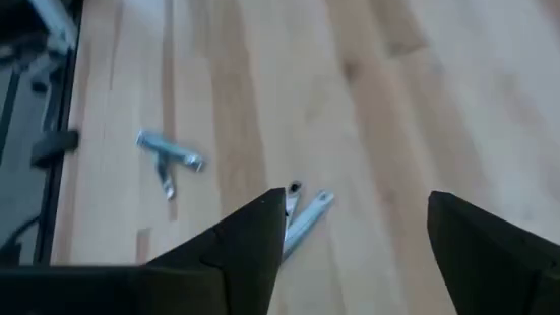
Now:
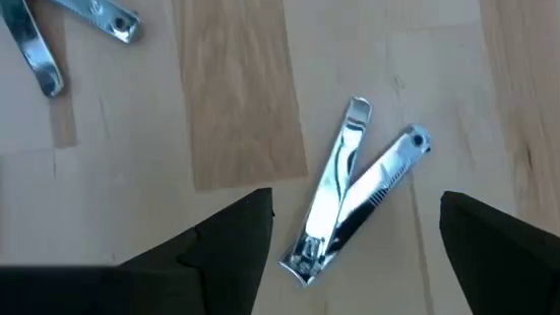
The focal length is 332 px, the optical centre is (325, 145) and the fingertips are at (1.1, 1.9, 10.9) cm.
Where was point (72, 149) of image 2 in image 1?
[175, 222]
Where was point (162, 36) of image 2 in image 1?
[211, 166]
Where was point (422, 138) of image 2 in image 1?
[326, 195]
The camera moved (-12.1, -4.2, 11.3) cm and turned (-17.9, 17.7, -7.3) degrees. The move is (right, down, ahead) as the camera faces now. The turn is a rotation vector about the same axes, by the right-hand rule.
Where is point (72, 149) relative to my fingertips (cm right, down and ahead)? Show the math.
Match in image 1: (175, 222)
Lens distortion: small
With the camera's turn undone = (175, 222) rotated by (17.9, -17.7, 7.3) degrees = (26, 90)
Shift in y = 90 - 149 = -59 px
Pixels from centre = 90 - 145 = -55 px
Depth = (focal length × move down - pixels from centre × move ahead) / shift = (332 × (-4.2) - (-55) × 11.3) / (-59) = (-1394.4 - (-621.5)) / (-59) = -772.9 / (-59) = 13.1 cm
Right of the camera = (x - centre x) × depth / focal length = (72 - 325) × 13.1 / 332 = -10.0 cm
Down from the camera = (y - centre y) × depth / focal length = (149 - 145) × 13.1 / 332 = 0.2 cm
Offset = (right, down, depth) - fingertips = (-10.0, 0.2, 13.1) - (1.1, 1.9, 10.9) = (-11.1, -1.7, 2.2) cm
Between the fingers? no
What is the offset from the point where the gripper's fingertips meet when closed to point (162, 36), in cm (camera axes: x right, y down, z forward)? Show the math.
Match in image 1: (211, 166)
Lens distortion: small
With the camera's turn undone = (211, 166) rotated by (17.9, -17.7, 7.3) degrees = (75, 28)
Shift in x = 75 - 162 = -87 px
Pixels from centre = 75 - 325 = -250 px
Depth = (focal length × move right - pixels from centre × move ahead) / shift = (332 × (-12.1) - (-250) × 11.3) / (-87) = (-4017.2 - (-2825)) / (-87) = -1192.2 / (-87) = 13.7 cm
Right of the camera = (x - centre x) × depth / focal length = (162 - 325) × 13.7 / 332 = -6.7 cm
Down from the camera = (y - centre y) × depth / focal length = (36 - 145) × 13.7 / 332 = -4.5 cm
Offset = (right, down, depth) - fingertips = (-6.7, -4.5, 13.7) - (1.1, 1.9, 10.9) = (-7.8, -6.4, 2.8) cm
Between the fingers? no
